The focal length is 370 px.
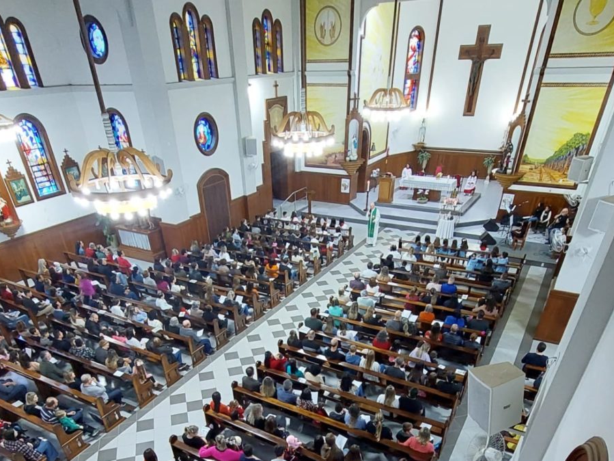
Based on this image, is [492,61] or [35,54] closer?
[35,54]

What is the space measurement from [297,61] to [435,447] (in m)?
13.6

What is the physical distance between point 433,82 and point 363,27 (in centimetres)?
544

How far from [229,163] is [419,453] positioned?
33.7 ft

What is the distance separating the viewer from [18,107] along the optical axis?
34.5ft

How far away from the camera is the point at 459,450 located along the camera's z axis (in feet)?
18.5

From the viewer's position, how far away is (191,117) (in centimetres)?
1088

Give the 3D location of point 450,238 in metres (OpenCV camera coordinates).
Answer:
(4.76, 0.26, 12.58)

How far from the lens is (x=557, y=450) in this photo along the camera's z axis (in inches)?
112

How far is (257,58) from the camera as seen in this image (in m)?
13.2

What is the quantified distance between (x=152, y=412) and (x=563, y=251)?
10043 mm

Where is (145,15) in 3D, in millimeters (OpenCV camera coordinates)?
(-4153, -5495, 9357)

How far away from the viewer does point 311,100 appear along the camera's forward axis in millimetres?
14951

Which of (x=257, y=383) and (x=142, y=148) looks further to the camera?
(x=142, y=148)

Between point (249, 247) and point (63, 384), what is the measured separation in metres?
5.87

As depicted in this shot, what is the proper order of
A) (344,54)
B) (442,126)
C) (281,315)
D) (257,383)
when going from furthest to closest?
1. (442,126)
2. (344,54)
3. (281,315)
4. (257,383)

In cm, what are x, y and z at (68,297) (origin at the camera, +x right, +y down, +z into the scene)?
(-581, 162, 884)

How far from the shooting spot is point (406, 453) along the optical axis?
16.2ft

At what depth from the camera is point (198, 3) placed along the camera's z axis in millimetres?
10388

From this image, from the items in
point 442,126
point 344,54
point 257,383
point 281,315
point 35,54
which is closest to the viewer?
point 257,383

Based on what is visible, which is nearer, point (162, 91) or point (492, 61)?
point (162, 91)

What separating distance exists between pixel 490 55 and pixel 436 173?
5.48m

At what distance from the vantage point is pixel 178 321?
7.79 m
